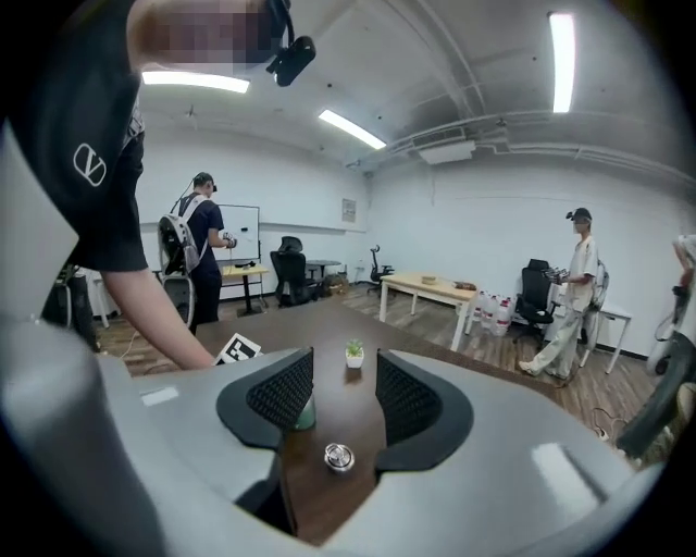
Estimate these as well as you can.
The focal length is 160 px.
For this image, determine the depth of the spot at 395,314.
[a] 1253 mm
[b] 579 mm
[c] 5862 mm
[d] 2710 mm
d
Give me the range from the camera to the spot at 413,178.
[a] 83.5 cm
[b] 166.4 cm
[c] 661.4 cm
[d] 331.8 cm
d
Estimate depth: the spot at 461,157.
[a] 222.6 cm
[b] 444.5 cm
a
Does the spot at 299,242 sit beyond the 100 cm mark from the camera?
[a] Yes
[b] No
a
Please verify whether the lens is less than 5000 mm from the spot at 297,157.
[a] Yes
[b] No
a
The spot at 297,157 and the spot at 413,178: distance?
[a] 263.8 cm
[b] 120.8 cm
a
